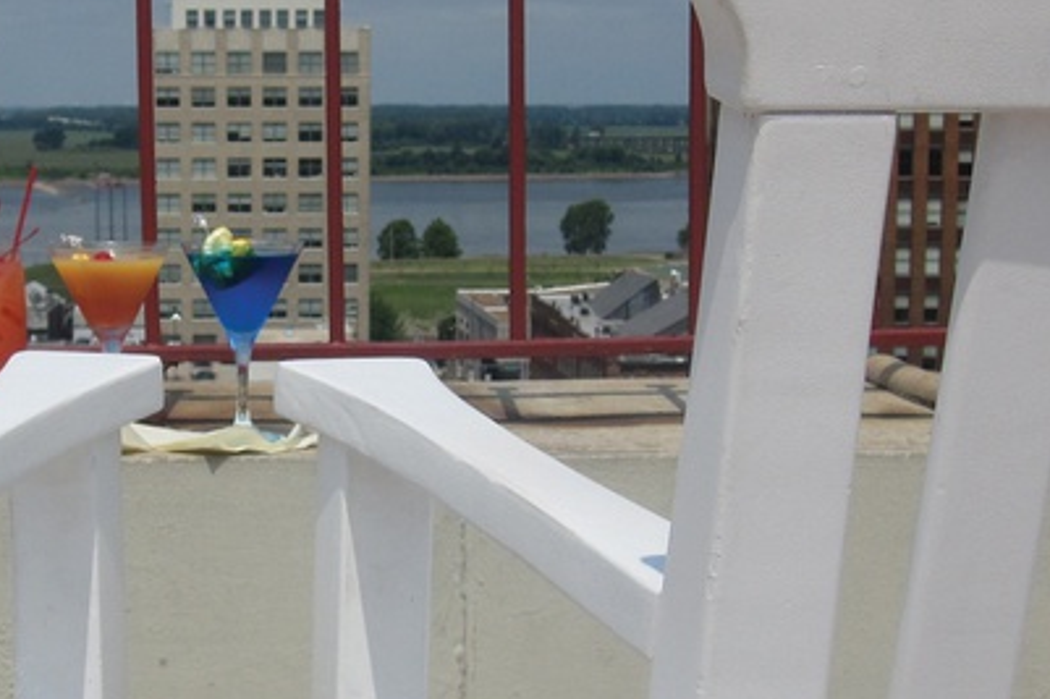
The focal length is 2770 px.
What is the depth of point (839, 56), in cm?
131.1
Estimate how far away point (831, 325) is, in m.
1.342
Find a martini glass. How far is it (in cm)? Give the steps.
Location: (239, 297)
Endpoints: (236, 234), (247, 425)
Size in pixels = sqrt((247 - 236)^2 + (425 - 234)^2) = 191 px
Actual size: about 17.0 cm
Depth = focal length * actual size / size in pixels = 2770 * 17.0 / 191 = 246.5 cm
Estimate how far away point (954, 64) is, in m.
1.317
